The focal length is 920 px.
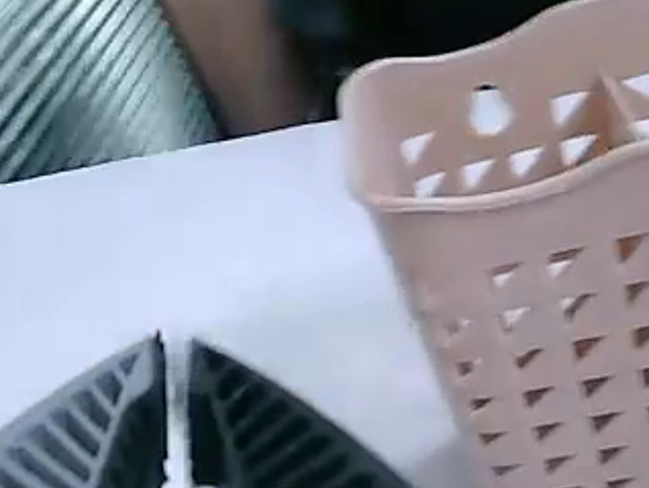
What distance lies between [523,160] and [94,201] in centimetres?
36.1

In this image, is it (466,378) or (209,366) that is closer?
(209,366)

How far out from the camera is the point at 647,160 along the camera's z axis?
20.6 cm

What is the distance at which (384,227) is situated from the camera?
8.78 inches

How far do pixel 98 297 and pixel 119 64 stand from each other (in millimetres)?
563

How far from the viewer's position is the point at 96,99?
0.962m

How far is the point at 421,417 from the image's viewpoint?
1.219 feet

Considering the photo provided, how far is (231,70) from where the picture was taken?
1.159 meters

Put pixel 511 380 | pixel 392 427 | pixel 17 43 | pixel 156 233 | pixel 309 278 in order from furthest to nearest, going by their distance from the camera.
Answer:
pixel 17 43, pixel 156 233, pixel 309 278, pixel 392 427, pixel 511 380

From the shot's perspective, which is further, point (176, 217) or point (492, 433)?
point (176, 217)

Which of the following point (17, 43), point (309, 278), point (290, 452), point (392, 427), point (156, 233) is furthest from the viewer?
point (17, 43)

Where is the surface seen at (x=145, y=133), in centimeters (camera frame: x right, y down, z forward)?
(-20.4, -12.6, 103.5)

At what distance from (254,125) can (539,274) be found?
101.2 cm

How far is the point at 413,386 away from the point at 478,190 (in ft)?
0.385

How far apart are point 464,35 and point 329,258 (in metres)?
0.352

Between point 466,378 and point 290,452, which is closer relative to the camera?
point 290,452

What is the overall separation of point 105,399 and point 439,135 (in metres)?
0.182

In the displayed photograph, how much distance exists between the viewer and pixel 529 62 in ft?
0.883

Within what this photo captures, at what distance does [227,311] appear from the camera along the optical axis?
45.7 cm

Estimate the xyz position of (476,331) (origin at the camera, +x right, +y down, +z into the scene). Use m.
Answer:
(0.037, 0.022, 0.236)

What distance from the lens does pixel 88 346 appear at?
470 millimetres

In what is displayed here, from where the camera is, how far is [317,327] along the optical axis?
430 mm

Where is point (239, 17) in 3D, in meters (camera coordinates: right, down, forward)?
(-0.106, -0.288, 1.151)
